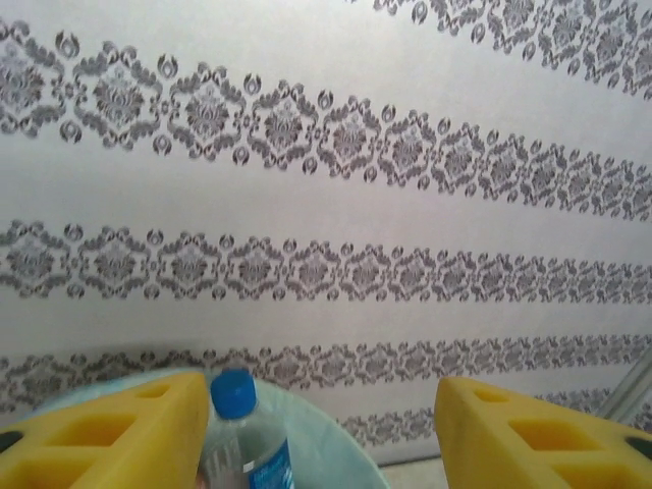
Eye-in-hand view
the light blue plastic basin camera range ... 29.5 cm
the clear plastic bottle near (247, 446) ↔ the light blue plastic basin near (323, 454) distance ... 5.9 cm
